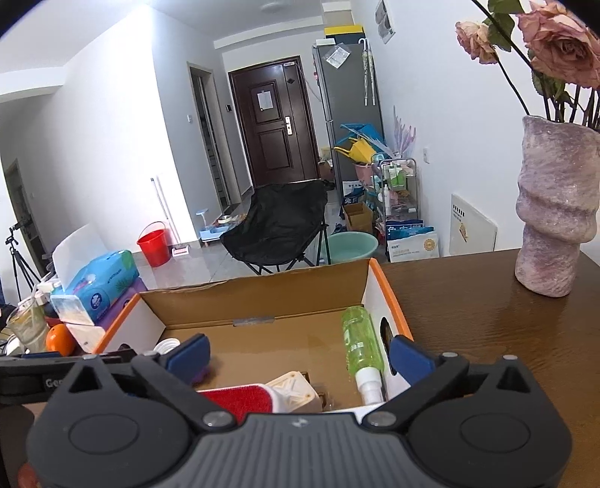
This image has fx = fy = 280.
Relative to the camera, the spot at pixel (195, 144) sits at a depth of two hundred seventy-two centimetres.
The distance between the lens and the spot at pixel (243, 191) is four hundred seventeen centimetres.
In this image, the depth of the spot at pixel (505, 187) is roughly seventy-two centimetres.
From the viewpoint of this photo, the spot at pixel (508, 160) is sixty-six centimetres away.
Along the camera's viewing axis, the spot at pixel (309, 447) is five centimetres out.
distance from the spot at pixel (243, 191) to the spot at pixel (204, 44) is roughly two hundred forty-four centimetres
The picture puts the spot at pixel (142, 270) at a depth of two hundred fifty-five centimetres.
